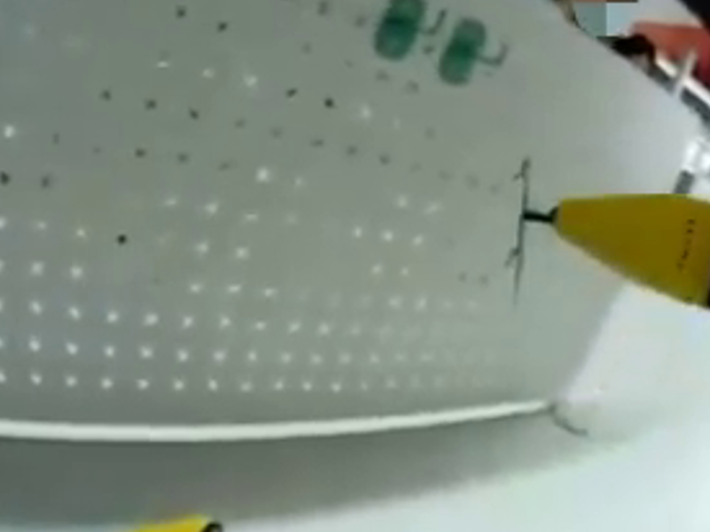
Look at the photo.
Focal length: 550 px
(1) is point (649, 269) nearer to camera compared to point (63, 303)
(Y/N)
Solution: Y.
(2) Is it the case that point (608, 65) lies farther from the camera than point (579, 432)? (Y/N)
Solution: N.
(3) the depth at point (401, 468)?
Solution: 43.3 cm.
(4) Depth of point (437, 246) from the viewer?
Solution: 41.0 cm.
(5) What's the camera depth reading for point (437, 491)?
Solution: 41.7 cm.
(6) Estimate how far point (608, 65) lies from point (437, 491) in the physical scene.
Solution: 37.8 cm.
